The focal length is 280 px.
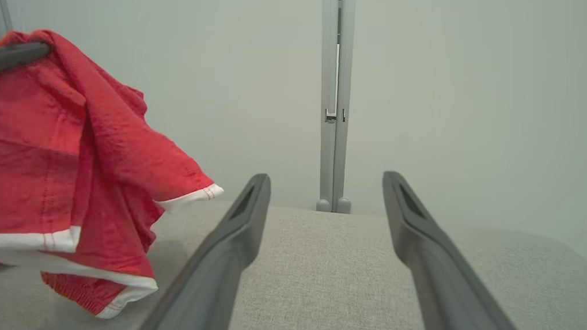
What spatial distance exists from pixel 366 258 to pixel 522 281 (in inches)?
7.50

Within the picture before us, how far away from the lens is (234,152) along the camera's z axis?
81.2 cm

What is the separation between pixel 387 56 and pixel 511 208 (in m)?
0.503

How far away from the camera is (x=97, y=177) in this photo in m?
0.248

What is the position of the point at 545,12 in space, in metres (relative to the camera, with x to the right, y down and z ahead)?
(0.531, -0.322, 0.533)

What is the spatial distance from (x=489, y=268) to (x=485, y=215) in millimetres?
442

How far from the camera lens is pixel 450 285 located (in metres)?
0.061

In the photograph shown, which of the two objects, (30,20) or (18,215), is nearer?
(18,215)

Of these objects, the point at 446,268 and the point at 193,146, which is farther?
the point at 193,146

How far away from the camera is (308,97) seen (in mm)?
710

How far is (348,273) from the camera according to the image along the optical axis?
342 millimetres

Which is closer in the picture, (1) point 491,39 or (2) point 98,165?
(2) point 98,165

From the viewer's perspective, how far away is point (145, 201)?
28.3cm

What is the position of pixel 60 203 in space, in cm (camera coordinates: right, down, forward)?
(-16.3, 2.7, 21.0)

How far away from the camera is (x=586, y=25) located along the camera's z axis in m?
0.520

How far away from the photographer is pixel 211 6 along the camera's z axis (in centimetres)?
69.5

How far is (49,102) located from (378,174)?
66.6 centimetres

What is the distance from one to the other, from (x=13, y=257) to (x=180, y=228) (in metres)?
0.241

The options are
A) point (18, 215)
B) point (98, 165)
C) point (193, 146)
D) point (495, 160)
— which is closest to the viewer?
point (18, 215)

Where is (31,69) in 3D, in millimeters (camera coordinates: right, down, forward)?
(-190, -69, 214)

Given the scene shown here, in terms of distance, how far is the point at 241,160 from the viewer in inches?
32.07

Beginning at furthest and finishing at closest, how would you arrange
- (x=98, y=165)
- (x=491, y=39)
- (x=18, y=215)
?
(x=491, y=39)
(x=98, y=165)
(x=18, y=215)

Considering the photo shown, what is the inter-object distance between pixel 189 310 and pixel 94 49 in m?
0.986
